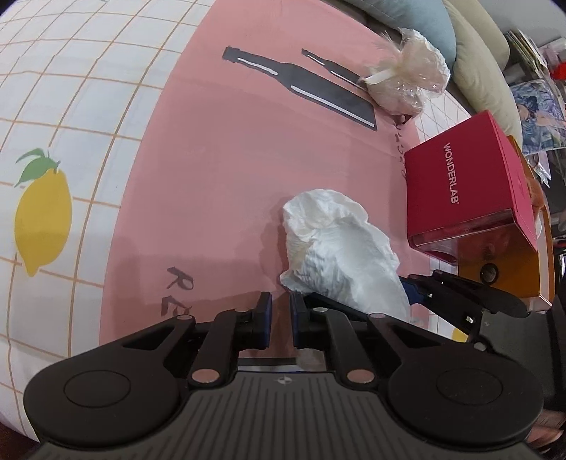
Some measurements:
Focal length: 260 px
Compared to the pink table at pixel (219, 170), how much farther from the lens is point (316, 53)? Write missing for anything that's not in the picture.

About 7.3 cm.

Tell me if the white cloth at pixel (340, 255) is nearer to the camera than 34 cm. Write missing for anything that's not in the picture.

Yes.

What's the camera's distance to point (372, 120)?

About 26.3 cm.

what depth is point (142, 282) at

About 13.9 cm.

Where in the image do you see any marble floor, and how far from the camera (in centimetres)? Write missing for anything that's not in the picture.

missing

